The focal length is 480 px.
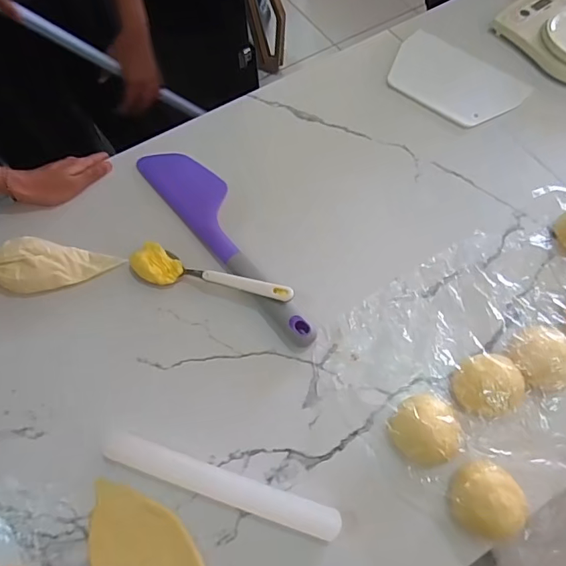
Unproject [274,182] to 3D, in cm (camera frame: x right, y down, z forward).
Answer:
(-1.0, -12.4, 59.1)

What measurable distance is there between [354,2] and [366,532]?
2.56 meters

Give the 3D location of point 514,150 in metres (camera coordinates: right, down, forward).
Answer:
(0.296, -0.169, 0.610)

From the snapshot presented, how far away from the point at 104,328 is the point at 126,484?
163 mm

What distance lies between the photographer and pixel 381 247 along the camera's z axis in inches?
21.79

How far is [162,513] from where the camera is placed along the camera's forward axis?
43.3cm

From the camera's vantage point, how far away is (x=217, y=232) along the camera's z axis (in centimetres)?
57.0

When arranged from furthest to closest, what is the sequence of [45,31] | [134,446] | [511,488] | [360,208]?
1. [45,31]
2. [360,208]
3. [134,446]
4. [511,488]

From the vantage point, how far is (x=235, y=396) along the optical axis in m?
0.49

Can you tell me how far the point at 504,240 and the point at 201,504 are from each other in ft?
1.42

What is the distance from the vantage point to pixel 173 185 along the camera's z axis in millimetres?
603

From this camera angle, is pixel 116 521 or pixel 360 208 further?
pixel 360 208

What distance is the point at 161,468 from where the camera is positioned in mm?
452

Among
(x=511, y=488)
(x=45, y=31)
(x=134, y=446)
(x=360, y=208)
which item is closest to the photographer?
(x=511, y=488)

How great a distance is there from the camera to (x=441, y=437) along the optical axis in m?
0.42

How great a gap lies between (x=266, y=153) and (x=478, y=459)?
41.9 cm

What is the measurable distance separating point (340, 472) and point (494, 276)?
0.880ft

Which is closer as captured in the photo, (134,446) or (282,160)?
(134,446)

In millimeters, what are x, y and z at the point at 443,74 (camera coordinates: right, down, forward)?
(222, -287, 659)

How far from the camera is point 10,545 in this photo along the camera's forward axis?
1.412 ft

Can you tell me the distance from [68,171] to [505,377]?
0.55 metres

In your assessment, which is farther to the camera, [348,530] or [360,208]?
[360,208]

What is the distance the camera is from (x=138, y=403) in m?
0.48
